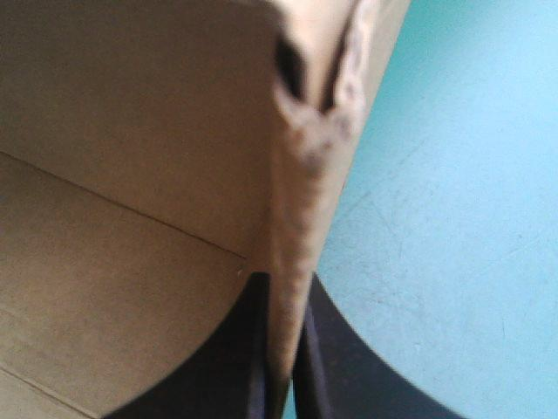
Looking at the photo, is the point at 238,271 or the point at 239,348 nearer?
the point at 239,348

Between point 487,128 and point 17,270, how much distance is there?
11.50 inches

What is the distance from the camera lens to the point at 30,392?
201 millimetres

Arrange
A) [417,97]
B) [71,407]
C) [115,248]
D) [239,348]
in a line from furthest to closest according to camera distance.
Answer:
[417,97] > [115,248] > [71,407] > [239,348]

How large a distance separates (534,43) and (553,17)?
3.6cm

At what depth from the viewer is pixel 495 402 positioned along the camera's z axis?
0.207 metres

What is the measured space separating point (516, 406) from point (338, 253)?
11.0cm

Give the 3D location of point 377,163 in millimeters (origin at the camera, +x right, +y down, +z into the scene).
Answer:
(62, -16, 272)

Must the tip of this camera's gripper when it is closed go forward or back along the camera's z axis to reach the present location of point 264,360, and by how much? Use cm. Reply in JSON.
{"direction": "back", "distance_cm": 4.3}

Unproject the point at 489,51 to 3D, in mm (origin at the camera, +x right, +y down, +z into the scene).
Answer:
(155, -101, 318)

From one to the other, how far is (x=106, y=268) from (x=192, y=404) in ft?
0.609

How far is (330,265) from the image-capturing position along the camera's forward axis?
0.239 m

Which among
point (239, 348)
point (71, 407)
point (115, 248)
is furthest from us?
point (115, 248)

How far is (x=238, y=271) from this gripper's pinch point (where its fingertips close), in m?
0.113

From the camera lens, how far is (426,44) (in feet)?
1.054

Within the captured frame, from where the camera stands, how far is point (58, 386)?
0.202m

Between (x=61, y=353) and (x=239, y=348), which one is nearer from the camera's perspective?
(x=239, y=348)

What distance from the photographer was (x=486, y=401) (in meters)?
0.208

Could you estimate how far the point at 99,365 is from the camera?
20.7cm

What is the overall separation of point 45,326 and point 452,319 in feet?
0.674

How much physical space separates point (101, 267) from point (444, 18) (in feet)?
0.982

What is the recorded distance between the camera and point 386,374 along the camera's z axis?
0.073 meters

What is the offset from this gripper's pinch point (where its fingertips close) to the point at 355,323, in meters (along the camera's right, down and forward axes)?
(0.039, 0.037, 0.102)

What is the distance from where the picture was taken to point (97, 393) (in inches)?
7.92

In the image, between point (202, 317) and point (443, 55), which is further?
point (443, 55)

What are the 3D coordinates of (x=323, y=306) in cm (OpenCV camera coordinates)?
(1.0, 2.7, 9.8)

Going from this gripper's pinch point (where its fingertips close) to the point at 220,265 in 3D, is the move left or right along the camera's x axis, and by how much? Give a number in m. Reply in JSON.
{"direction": "left", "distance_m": 0.033}
